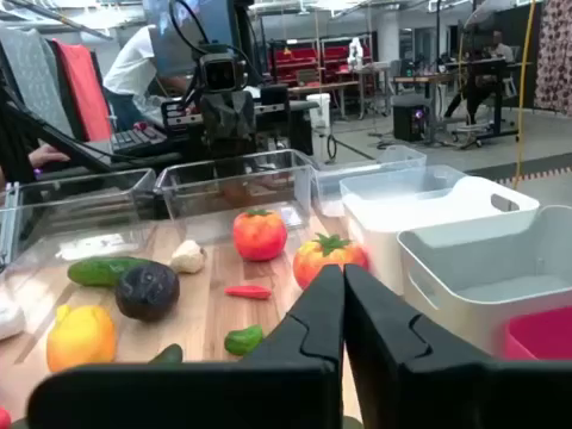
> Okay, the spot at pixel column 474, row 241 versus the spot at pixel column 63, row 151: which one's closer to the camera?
the spot at pixel column 474, row 241
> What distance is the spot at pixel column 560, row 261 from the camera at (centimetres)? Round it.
40 centimeters
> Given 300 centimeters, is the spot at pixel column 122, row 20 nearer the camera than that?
nope
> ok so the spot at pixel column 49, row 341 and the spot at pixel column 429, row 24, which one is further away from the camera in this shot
the spot at pixel column 429, row 24
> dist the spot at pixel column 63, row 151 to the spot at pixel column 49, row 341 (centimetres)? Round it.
55 centimeters
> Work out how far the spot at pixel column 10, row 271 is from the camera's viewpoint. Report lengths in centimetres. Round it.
56 centimeters
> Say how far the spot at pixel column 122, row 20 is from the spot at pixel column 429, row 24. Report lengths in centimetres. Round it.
353 centimeters
